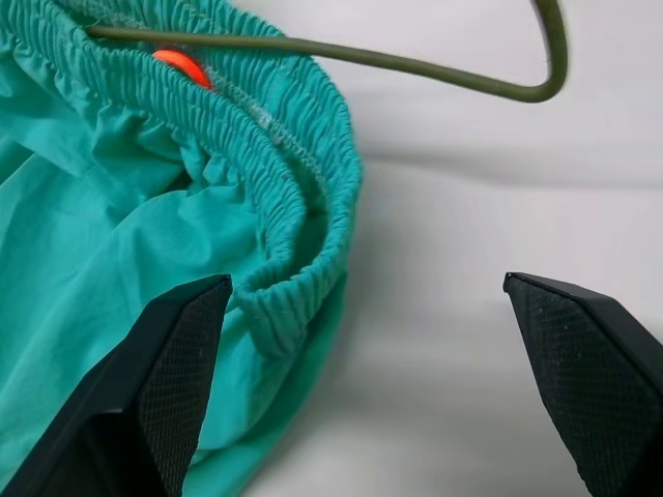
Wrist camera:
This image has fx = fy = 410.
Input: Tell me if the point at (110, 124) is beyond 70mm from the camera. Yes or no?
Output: Yes.
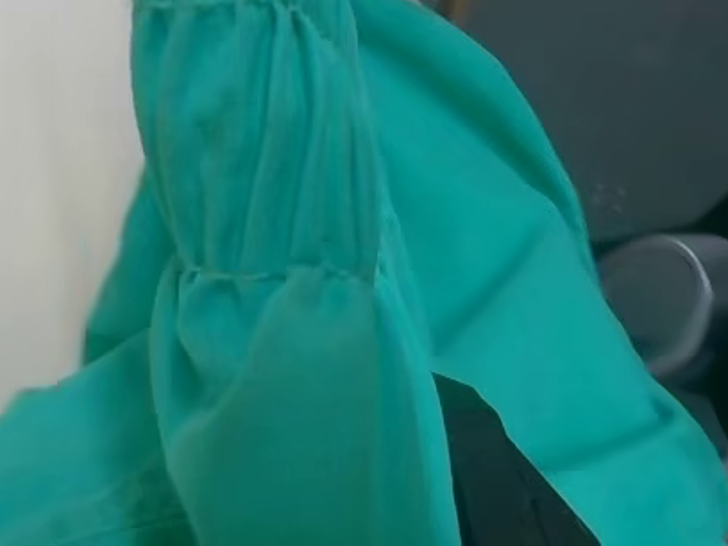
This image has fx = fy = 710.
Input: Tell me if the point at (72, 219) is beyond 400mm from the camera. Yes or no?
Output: No.
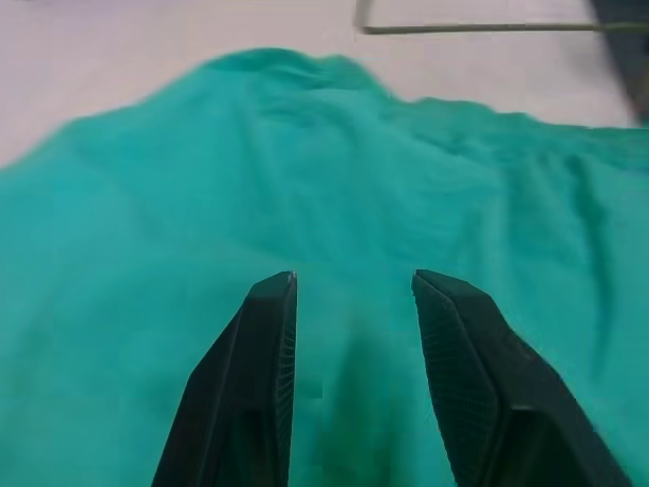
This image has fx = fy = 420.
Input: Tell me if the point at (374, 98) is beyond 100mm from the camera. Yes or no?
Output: Yes.
